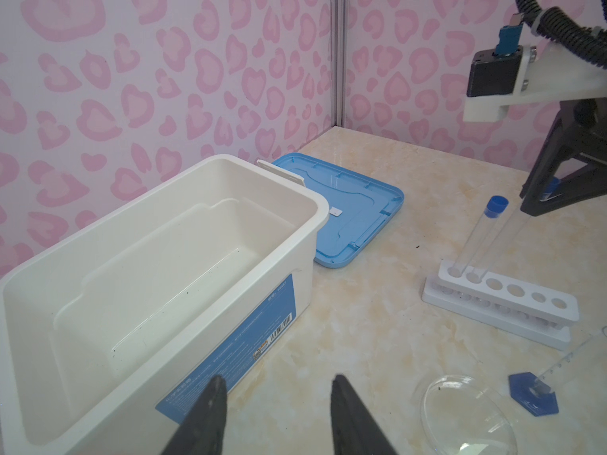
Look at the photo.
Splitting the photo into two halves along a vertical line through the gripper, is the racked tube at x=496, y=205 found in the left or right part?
Right.
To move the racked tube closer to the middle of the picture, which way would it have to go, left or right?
Left.
